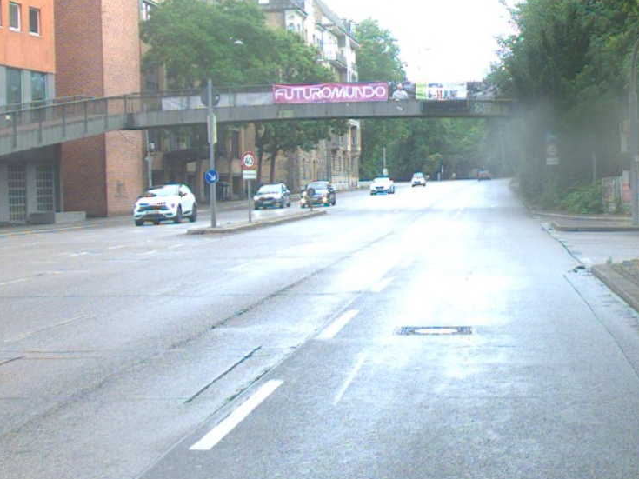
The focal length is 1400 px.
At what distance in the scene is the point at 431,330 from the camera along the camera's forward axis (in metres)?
14.4

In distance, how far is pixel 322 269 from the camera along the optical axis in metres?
25.8

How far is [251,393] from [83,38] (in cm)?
7108

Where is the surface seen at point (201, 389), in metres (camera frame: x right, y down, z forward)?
(-0.87, 1.06, 10.67)

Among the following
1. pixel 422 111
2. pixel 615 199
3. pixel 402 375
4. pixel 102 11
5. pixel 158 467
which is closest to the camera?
pixel 158 467

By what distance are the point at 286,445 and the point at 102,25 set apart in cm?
7309

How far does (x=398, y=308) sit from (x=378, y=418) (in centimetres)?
813

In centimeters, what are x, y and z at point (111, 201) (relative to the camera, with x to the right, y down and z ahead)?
(-1139, -205, 7985)

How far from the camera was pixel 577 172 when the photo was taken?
63389 millimetres

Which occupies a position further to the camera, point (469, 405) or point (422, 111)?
point (422, 111)

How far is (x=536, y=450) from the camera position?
793 centimetres

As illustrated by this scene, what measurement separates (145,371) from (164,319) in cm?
458

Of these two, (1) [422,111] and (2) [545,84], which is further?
(1) [422,111]

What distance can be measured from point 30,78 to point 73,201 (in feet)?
32.9

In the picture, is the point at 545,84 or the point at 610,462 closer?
the point at 610,462

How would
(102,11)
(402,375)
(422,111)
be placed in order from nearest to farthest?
(402,375), (422,111), (102,11)

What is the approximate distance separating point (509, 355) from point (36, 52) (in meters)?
62.5

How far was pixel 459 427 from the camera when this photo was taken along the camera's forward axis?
876 cm

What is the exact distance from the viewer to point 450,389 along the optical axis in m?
10.3

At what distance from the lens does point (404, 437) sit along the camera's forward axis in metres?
8.48

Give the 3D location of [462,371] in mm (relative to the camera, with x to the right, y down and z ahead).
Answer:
(1161, 1025, 11418)

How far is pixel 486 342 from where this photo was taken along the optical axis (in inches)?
521

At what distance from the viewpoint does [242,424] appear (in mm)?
8998
